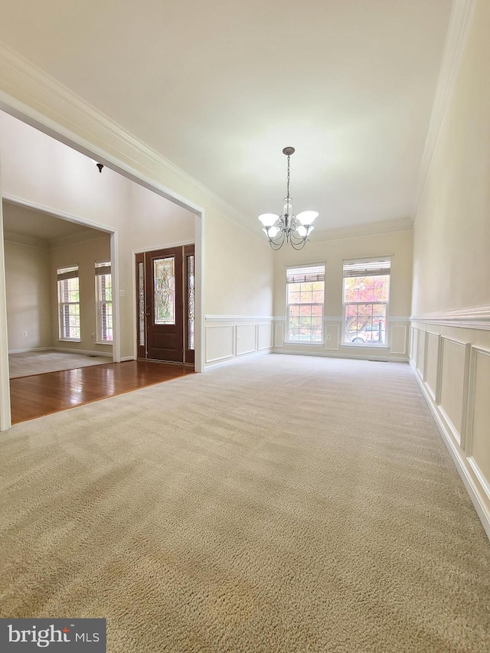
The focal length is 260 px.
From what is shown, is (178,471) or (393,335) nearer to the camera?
(178,471)

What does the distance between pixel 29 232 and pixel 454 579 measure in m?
8.84

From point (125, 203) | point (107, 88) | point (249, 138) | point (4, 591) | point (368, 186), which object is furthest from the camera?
point (125, 203)

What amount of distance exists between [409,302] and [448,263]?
12.0 ft

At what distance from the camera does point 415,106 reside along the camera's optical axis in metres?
2.43

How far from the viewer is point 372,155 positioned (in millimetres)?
3189

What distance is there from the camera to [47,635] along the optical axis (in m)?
0.75

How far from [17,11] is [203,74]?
1.23 metres

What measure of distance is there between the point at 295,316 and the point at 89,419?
17.0 feet

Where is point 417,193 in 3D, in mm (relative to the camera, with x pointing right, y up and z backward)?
(2720, 2099, -4117)

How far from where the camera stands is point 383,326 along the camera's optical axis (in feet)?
18.6

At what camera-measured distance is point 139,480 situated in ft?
4.73

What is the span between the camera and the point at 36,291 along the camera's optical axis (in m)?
7.02

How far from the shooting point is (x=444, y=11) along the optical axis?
5.53ft

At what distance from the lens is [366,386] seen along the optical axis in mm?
3486

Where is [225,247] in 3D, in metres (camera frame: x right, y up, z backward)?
(-0.36, 1.44, -4.78)

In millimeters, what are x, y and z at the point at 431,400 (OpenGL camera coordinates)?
(1821, -726, -2553)

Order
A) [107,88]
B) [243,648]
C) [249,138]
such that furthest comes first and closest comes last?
1. [249,138]
2. [107,88]
3. [243,648]

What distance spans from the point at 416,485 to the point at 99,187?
6.25m

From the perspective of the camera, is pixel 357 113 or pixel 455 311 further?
pixel 357 113

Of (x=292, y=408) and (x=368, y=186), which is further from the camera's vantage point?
(x=368, y=186)

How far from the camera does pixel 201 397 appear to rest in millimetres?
2918

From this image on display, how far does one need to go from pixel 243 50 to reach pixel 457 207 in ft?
6.41
